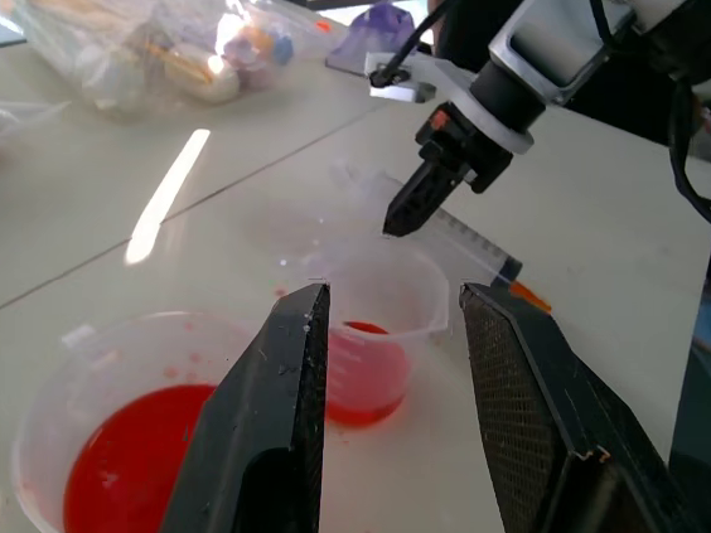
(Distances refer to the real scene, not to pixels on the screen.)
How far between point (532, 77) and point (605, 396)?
0.811ft

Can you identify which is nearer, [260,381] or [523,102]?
[260,381]

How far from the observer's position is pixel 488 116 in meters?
0.288

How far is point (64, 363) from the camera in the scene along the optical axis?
0.190m

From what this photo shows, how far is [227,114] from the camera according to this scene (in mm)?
530

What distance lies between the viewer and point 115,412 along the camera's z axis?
0.696 feet

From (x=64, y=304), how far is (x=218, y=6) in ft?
1.267

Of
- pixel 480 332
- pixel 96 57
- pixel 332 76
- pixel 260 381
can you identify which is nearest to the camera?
pixel 260 381

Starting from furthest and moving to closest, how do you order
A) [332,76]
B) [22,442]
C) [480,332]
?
1. [332,76]
2. [22,442]
3. [480,332]

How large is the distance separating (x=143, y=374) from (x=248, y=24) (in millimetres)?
462

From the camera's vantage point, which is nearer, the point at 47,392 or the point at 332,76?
the point at 47,392

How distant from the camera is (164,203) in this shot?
1.336 ft

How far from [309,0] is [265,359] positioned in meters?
1.185

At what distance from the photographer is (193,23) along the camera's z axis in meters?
0.521

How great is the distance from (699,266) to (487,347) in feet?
1.552

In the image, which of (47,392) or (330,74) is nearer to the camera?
(47,392)

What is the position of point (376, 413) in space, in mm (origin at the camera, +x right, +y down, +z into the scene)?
(11, 83, 281)

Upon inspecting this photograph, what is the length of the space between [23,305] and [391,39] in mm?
526

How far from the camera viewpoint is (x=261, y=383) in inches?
2.58

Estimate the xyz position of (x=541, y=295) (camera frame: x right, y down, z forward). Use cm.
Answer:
(14.4, 2.2, 38.7)

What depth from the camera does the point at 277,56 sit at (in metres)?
0.561

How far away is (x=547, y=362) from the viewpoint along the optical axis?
0.069m

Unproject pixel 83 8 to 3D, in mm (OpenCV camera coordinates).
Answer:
(-286, -273, 509)
